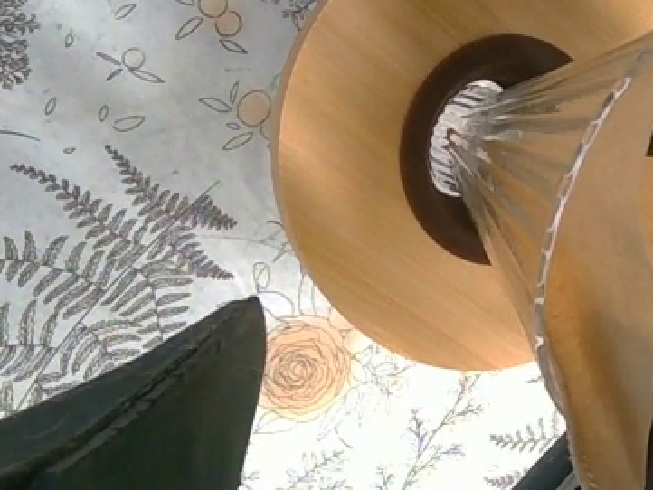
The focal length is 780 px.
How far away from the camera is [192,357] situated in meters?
0.116

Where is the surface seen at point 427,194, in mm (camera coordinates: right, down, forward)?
(26, -13, 196)

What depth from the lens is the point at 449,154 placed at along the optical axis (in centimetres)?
20.0

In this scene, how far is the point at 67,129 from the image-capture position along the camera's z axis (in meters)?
0.264

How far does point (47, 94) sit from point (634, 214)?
0.202 metres

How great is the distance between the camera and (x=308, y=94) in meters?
0.184

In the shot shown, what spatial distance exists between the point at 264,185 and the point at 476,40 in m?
0.113

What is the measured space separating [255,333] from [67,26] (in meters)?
0.153

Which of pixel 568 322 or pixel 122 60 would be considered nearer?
pixel 568 322

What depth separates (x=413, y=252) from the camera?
19.9 cm

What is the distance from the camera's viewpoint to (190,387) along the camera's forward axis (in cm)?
11.2

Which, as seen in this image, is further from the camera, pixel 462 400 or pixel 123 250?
pixel 462 400

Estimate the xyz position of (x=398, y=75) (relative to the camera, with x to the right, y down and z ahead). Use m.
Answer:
(0.018, -0.041, 0.188)

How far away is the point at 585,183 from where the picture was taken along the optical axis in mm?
117

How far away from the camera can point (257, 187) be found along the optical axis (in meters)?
0.283

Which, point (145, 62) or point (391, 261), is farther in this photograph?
point (145, 62)

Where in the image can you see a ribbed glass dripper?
(529, 196)

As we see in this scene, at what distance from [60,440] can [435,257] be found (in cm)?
12.7
